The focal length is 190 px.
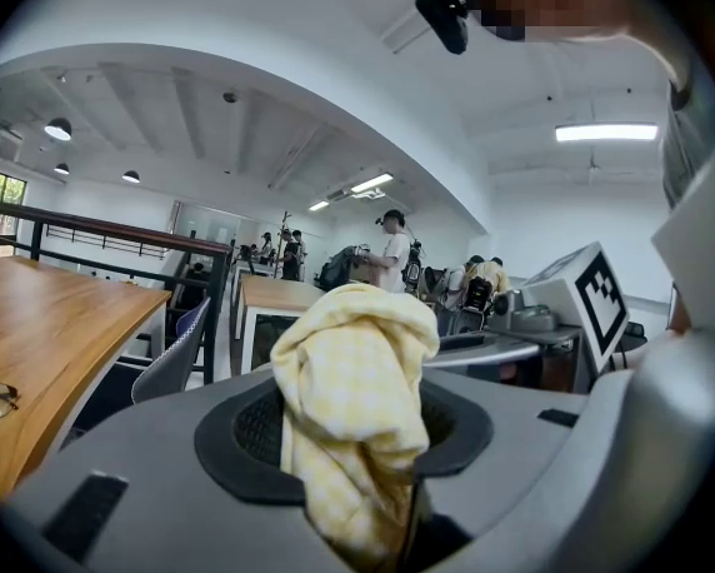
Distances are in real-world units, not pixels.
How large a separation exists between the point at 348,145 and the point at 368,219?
2260mm

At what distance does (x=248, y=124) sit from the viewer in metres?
2.41

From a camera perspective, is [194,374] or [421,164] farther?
[421,164]

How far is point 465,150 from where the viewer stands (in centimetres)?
192.5

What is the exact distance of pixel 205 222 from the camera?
4211mm

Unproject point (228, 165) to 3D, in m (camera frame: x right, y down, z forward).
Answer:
(-3.593, -3.377, 3.993)

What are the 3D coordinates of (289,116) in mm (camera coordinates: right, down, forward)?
(-1067, -2753, 2275)

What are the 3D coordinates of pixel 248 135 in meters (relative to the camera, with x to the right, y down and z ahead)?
(-2.146, -3.008, 2.747)

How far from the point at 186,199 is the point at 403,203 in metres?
5.61

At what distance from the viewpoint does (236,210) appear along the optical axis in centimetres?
452.2

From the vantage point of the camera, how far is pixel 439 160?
5.275 ft

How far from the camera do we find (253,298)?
93.4 centimetres

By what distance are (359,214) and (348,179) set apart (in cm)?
132.0

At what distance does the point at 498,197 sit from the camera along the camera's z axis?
2600 mm

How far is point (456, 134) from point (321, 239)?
15.801 ft

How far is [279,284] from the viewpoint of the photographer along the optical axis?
5.172ft

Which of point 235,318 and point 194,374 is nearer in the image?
point 194,374

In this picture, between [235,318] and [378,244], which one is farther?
[378,244]

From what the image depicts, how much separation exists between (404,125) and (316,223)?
4.82 meters

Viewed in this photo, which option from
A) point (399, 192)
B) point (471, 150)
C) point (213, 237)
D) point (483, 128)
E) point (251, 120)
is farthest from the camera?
point (213, 237)

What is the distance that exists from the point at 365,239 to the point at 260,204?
3.30 m

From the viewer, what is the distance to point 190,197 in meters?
3.66

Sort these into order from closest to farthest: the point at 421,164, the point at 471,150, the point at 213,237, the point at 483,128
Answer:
the point at 421,164
the point at 483,128
the point at 471,150
the point at 213,237
